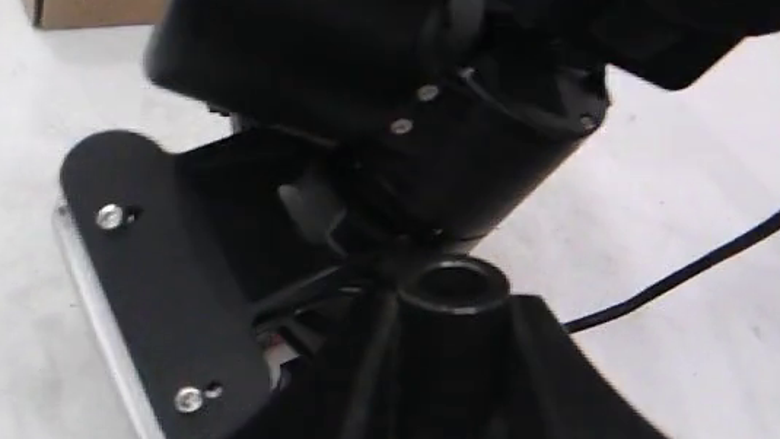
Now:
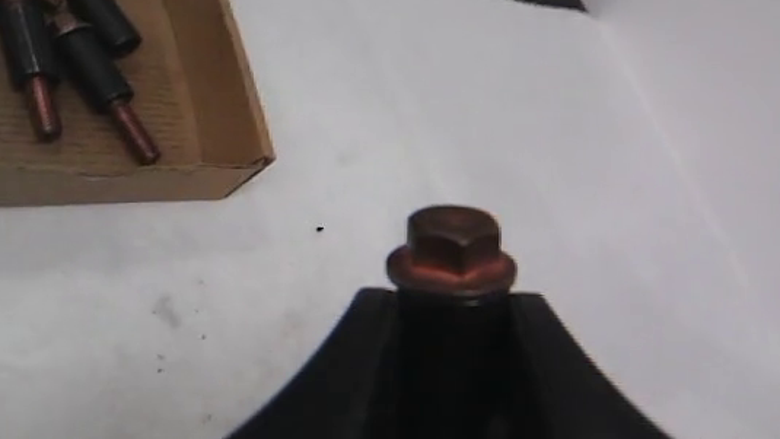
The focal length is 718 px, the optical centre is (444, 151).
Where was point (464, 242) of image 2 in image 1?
moved
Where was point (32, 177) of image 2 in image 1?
out of view
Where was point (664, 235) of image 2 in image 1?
hidden
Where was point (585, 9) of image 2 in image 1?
out of view
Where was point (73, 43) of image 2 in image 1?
out of view
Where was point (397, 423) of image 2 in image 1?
on the gripper
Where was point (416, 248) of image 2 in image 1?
moved
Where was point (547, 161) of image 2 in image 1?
out of view
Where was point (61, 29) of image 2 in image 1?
out of view
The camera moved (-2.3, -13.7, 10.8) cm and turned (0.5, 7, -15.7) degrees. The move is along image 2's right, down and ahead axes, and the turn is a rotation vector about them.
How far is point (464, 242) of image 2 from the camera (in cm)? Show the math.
Same point in image 1: it moved, so can't triangulate
Estimated depth ~ 10.5 cm
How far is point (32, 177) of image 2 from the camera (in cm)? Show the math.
Same point in image 1: out of view, so can't triangulate
Estimated depth ~ 25.2 cm
